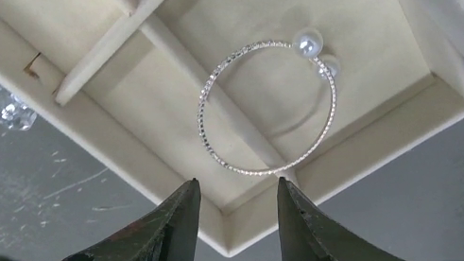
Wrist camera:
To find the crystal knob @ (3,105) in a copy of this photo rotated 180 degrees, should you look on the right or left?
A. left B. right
B. right
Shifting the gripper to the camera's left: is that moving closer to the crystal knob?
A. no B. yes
B. yes
